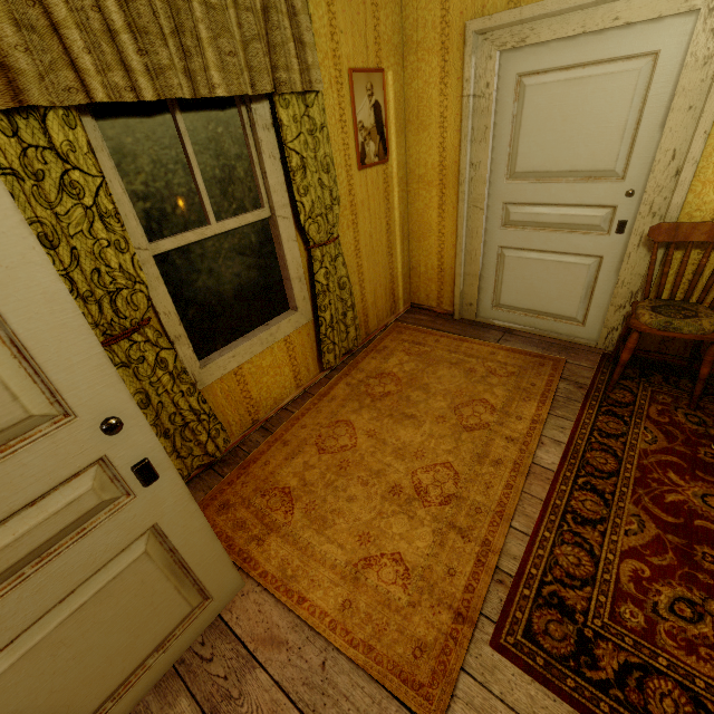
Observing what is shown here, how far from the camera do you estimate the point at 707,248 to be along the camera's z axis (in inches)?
88.7

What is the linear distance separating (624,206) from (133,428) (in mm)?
3259

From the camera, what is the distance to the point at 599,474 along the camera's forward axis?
2088 millimetres

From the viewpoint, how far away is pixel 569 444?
2.29 m

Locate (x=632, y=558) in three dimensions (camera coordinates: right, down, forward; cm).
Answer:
(131, 96, 171)

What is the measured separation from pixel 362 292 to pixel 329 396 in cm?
104

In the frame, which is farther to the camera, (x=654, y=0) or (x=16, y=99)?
(x=654, y=0)

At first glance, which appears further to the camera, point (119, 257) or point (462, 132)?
point (462, 132)

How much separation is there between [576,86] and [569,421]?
2.26 metres

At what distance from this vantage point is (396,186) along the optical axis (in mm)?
3311

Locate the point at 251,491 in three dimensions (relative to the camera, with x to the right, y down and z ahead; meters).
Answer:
(-0.67, 0.85, 2.26)

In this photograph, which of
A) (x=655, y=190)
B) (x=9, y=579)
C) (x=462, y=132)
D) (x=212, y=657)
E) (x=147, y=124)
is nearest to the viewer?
(x=9, y=579)

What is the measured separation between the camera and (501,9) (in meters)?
2.40

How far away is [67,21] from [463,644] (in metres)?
2.81

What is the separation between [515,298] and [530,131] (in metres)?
1.36

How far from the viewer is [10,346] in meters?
0.87

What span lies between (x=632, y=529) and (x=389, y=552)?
124cm

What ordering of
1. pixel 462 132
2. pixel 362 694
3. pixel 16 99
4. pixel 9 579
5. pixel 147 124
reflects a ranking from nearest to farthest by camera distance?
1. pixel 9 579
2. pixel 16 99
3. pixel 362 694
4. pixel 147 124
5. pixel 462 132

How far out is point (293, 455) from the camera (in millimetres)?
2465

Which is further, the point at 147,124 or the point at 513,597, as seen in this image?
the point at 147,124

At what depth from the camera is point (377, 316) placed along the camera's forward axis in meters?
3.65

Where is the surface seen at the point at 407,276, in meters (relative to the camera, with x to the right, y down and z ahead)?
(0.56, -0.89, 3.91)

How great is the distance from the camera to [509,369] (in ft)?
9.75
